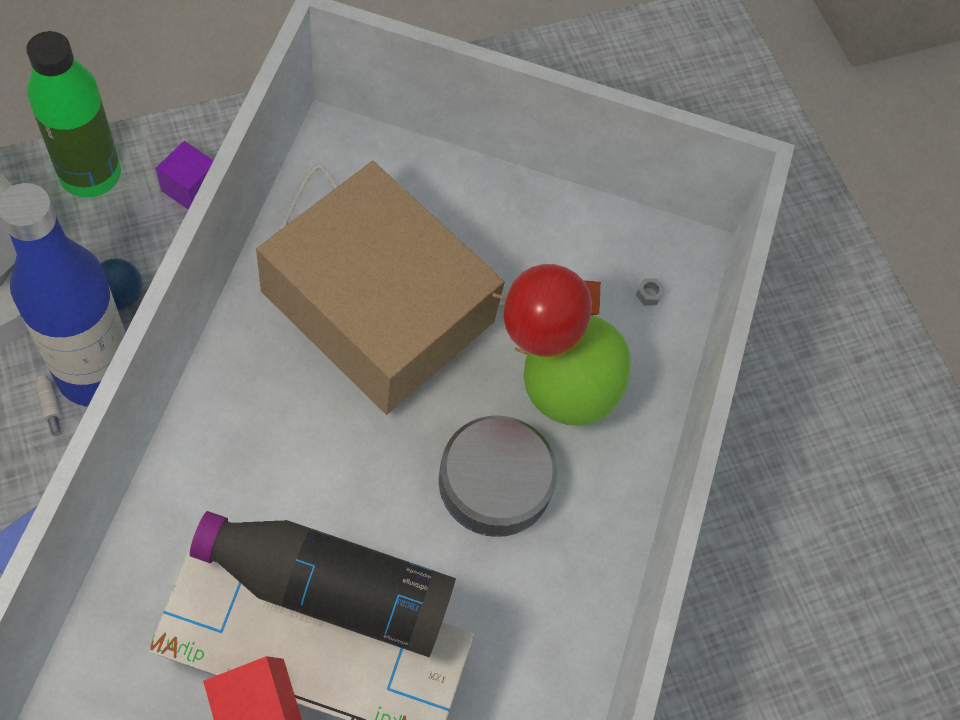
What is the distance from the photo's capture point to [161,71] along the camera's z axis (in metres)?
2.10

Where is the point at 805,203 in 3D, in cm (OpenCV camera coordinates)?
(28.0, -13.5, 107.1)

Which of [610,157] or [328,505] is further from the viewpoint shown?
[610,157]

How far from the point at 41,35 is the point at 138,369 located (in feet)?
0.84

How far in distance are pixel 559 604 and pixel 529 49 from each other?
50.6 cm

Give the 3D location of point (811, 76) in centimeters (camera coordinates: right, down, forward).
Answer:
(59.2, -50.6, 222.1)

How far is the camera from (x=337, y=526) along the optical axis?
90.5cm

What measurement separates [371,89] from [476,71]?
4.19 inches

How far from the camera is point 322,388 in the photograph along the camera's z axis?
0.95 metres

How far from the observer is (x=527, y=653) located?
877 millimetres

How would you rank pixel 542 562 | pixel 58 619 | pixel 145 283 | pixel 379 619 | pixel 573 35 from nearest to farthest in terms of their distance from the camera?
pixel 379 619
pixel 58 619
pixel 542 562
pixel 145 283
pixel 573 35

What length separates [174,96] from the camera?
207.6 centimetres

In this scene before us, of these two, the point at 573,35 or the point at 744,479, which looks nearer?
the point at 744,479

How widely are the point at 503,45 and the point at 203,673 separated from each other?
601mm

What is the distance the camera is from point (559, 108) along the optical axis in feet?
3.21

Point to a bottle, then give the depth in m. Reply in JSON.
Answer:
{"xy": [71, 117], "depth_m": 0.916}

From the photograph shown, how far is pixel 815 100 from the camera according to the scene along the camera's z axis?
219.8cm

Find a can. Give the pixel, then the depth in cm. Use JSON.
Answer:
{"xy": [497, 476], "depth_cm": 89.6}

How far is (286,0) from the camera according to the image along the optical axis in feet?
7.17
